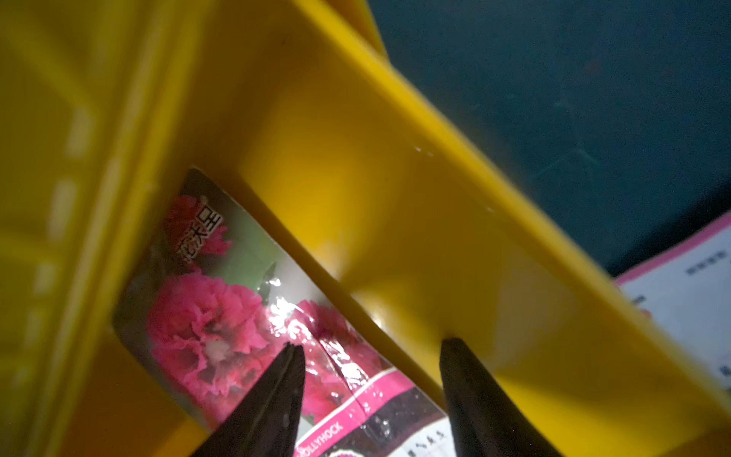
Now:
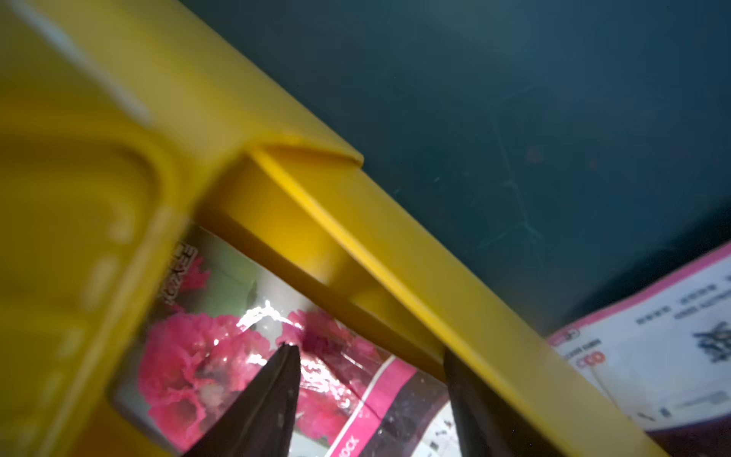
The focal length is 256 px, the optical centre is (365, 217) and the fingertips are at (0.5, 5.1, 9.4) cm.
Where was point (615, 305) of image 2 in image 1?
[662, 255]
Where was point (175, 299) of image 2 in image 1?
[194, 259]
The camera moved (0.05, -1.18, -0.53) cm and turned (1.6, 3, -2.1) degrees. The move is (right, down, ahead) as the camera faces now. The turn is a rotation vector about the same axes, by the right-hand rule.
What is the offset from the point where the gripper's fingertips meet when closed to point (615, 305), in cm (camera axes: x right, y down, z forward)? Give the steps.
In image 1: (662, 255)
Lens distortion: small, but non-square pixels can throw off triangulation
Depth ≈ 8.8 cm
Right of the camera = (x - centre x) * depth / focal length = (615 - 365) * 8.8 / 256 = 8.6 cm
Down from the camera = (y - centre y) * depth / focal length = (305 - 217) * 8.8 / 256 = 3.0 cm
From the fingertips = (right, down, depth) - fingertips = (8.6, 3.0, 8.8) - (0.5, 5.1, 9.4) = (8.1, -2.1, -0.6) cm
If I closed now, would that point be between the fingertips? no
